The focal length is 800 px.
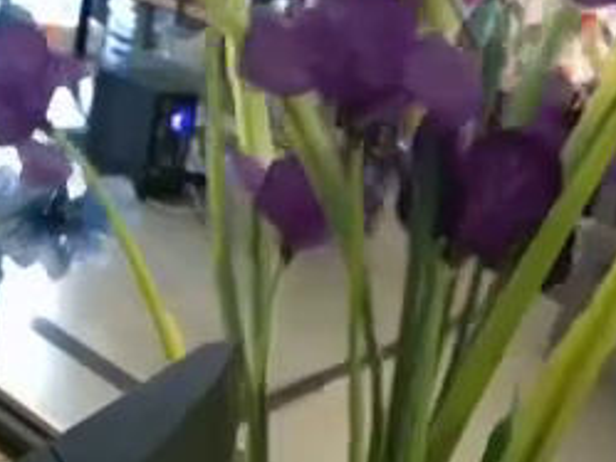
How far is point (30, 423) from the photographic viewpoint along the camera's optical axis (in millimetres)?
462

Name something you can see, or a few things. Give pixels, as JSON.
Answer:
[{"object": "purple stems", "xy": [409, 337]}]

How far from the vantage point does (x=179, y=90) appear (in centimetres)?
345.0

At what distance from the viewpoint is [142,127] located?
11.279 ft

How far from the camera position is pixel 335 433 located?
2112mm

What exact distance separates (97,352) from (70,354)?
7.3 cm

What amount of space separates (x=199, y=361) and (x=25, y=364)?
7.138 feet

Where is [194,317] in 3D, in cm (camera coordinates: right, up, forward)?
(-34.6, -27.0, 253.7)

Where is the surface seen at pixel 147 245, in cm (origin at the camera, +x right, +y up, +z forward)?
(-58.3, -5.5, 302.2)

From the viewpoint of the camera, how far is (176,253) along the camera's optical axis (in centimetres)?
302.4

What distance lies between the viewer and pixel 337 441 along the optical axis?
6.805 ft

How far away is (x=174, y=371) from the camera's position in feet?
0.31

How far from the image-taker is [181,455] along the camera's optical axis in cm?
8.0
